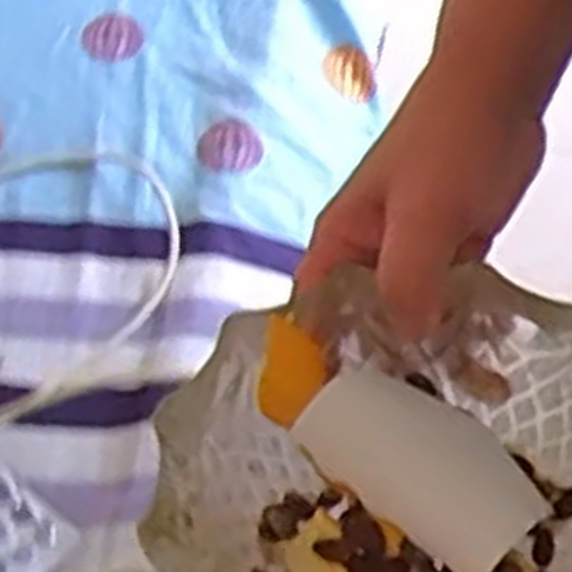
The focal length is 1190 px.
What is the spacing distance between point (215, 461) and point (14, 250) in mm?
244

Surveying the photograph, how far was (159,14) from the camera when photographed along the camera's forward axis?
2.310 feet

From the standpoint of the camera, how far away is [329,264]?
427mm

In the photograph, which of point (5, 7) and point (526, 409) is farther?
point (5, 7)

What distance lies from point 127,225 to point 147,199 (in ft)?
0.068

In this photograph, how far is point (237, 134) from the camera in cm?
65.5

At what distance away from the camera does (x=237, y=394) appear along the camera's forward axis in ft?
1.330

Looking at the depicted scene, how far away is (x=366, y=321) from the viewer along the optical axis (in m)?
0.426

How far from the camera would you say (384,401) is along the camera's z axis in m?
0.401

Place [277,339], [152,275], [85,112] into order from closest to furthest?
[277,339], [152,275], [85,112]

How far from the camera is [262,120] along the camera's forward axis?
26.21 inches

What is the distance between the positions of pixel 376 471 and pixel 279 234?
256mm

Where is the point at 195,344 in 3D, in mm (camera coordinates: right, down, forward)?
(-43, 28, 569)

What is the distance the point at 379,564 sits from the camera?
0.389 m

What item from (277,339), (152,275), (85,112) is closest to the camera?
(277,339)

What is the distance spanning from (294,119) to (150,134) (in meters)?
0.084

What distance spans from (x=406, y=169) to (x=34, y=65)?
0.330 metres

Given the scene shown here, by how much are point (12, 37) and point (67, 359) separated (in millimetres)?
225

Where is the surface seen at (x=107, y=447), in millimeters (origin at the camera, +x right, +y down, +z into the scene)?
(-80, 73, 533)

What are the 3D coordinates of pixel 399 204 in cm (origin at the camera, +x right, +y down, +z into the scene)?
(3.8, -2.8, 40.8)

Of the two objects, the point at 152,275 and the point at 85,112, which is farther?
the point at 85,112

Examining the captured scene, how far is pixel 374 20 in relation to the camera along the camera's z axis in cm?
75.3
